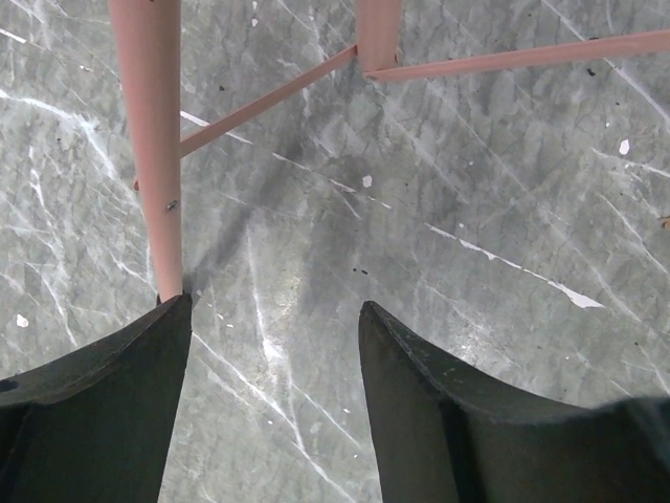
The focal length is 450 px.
Of the spot at pixel column 62, row 57 and the spot at pixel column 82, row 372, nearest the camera position is the spot at pixel column 82, row 372.
The spot at pixel column 62, row 57 lies at a distance from the grey veined marble bench at column 478, row 314 of about 12.5 in.
The camera sees the grey veined marble bench at column 478, row 314 at a depth of 10.9 in.
The actual distance between the spot at pixel column 82, row 372 and the spot at pixel column 521, row 293 is close to 9.8 in.
Going straight from the spot at pixel column 280, row 306 to the spot at pixel column 258, row 437 covers 3.5 in.
Taking depth into account, the spot at pixel column 474, row 96 and the spot at pixel column 350, row 357 are 6.8 in apart.
The picture puts the spot at pixel column 521, row 293 at a depth of 10.8 in.
